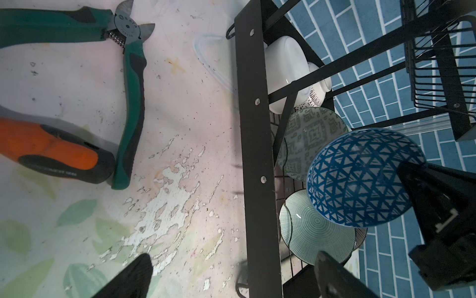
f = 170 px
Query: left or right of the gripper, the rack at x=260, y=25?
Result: right
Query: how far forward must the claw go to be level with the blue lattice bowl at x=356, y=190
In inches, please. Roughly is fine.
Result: 4
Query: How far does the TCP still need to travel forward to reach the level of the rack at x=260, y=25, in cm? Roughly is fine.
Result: 21
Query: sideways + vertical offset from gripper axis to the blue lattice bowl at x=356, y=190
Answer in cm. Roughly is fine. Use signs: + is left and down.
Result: (-16, 3)
